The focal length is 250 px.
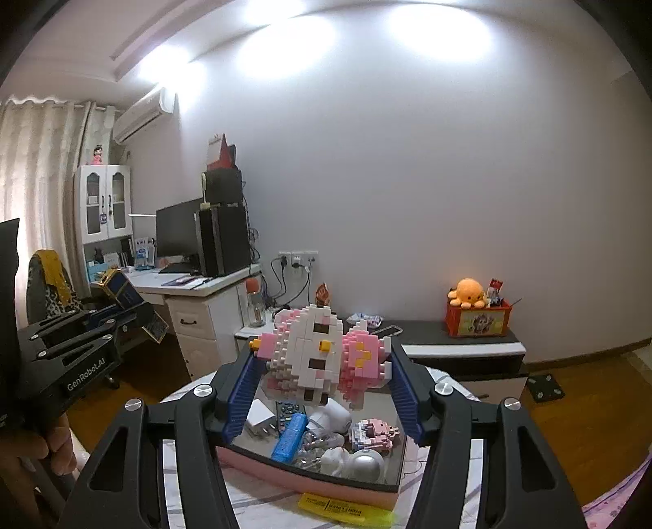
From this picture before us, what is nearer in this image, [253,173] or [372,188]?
[372,188]

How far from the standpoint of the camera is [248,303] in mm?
1277

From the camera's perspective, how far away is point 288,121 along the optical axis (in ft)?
4.074

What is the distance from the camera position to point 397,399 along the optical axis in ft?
0.284

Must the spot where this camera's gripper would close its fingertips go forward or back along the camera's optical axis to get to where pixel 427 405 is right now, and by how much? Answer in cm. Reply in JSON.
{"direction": "back", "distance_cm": 6.1}

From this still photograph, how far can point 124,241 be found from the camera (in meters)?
1.830

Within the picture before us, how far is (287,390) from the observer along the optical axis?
92 mm

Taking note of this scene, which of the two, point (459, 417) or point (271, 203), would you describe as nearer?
point (459, 417)

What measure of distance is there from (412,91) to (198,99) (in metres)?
1.491

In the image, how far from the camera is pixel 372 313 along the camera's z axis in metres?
1.387

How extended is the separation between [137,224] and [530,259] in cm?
299.3

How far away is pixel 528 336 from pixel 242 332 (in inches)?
66.61

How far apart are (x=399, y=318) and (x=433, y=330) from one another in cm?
22.3

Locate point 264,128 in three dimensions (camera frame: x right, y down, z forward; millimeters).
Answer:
(-337, -902, 1289)

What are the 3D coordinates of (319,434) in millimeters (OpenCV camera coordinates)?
(-2, 192, 268)

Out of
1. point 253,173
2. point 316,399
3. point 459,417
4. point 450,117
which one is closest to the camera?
point 459,417

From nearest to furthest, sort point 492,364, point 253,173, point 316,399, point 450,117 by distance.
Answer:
point 316,399 < point 492,364 < point 450,117 < point 253,173

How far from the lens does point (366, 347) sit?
0.317 ft

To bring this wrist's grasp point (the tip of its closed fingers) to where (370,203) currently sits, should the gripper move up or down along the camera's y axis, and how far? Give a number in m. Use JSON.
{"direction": "up", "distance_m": 0.429}

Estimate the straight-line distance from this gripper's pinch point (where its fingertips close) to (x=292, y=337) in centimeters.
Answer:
3.8

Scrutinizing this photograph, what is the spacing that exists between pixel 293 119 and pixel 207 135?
0.651 m

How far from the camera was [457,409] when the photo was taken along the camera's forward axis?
63 mm

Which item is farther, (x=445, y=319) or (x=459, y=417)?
(x=445, y=319)

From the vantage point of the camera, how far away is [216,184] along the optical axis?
1.165m

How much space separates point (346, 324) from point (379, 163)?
870 mm

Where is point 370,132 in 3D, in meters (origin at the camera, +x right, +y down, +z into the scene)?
(0.259, -0.769, 1.146)

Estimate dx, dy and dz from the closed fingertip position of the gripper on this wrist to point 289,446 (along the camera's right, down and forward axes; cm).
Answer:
(-4.0, 16.7, 12.6)
